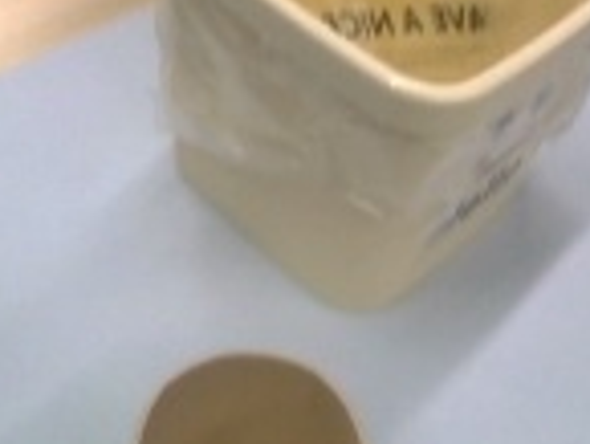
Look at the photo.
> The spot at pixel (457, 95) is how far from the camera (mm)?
291
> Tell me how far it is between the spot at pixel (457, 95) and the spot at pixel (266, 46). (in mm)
76
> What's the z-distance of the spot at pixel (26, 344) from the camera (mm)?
378
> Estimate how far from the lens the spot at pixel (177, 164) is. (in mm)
439
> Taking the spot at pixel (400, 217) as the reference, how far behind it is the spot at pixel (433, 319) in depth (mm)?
76
